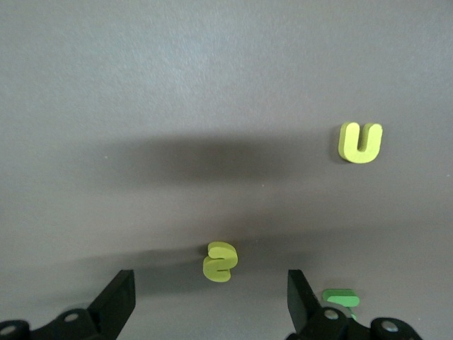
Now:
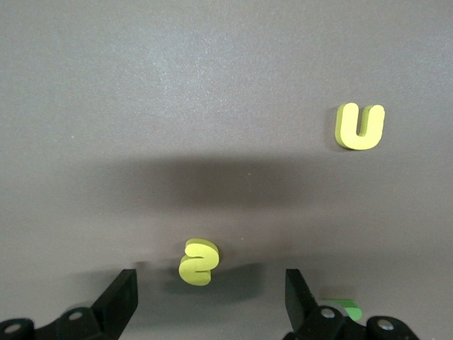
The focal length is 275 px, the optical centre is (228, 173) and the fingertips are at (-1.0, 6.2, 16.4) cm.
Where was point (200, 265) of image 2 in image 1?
[221, 265]
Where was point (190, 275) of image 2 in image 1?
[212, 274]
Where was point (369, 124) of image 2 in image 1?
[369, 141]
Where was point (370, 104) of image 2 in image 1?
[369, 121]
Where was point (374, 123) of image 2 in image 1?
[373, 140]
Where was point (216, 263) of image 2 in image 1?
[235, 263]
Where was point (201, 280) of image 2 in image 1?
[222, 278]
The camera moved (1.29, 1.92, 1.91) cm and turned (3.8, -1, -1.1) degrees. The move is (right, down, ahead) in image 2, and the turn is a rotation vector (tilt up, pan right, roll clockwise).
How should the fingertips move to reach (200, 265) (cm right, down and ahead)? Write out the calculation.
In image 1: (221, 265)
Lens distortion: small
Without the rotation = (221, 265) rotated by (-3.8, 1, 1.1) degrees = (224, 286)
Shift in x = 224 - 200 = 24 px
Pixels from centre = 224 - 228 = -4 px
Depth = (focal length · move right - pixels from centre · move ahead) / shift = (275 · 1.29 - (-4) · 1.91) / 24 = (354.75 - (-7.64)) / 24 = 362.39 / 24 = 15.1 cm
Right of the camera = (x - centre x) · depth / focal length = (200 - 228) · 15.1 / 275 = -1.5 cm
Down from the camera = (y - centre y) · depth / focal length = (265 - 173) · 15.1 / 275 = 5.1 cm
Offset = (right, down, depth) - fingertips = (-1.5, 5.1, 15.1) - (-1.0, 6.2, 16.4) = (-0.5, -1.1, -1.3) cm
Between the fingers? maybe
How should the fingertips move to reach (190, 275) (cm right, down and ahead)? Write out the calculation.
In image 1: (212, 274)
Lens distortion: small
Without the rotation = (212, 274) rotated by (-3.8, 1, 1.1) degrees = (214, 295)
Shift in x = 214 - 190 = 24 px
Pixels from centre = 214 - 228 = -14 px
Depth = (focal length · move right - pixels from centre · move ahead) / shift = (275 · 1.29 - (-14) · 1.91) / 24 = (354.75 - (-26.74)) / 24 = 381.49 / 24 = 15.9 cm
Right of the camera = (x - centre x) · depth / focal length = (190 - 228) · 15.9 / 275 = -2.2 cm
Down from the camera = (y - centre y) · depth / focal length = (275 - 173) · 15.9 / 275 = 5.9 cm
Offset = (right, down, depth) - fingertips = (-2.2, 5.9, 15.9) - (-1.0, 6.2, 16.4) = (-1.2, -0.3, -0.5) cm
Between the fingers? yes
